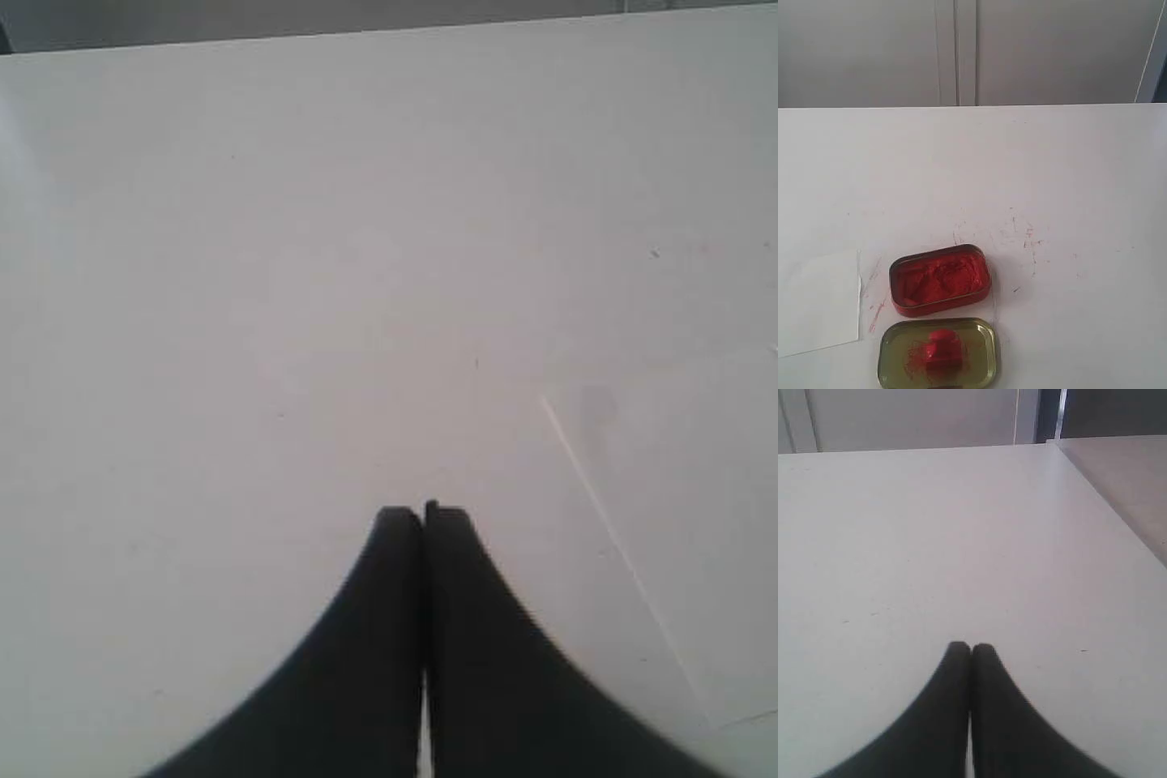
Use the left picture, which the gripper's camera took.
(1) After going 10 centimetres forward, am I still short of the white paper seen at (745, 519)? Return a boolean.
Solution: True
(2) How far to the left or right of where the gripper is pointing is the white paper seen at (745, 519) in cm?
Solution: 11.3 centimetres right.
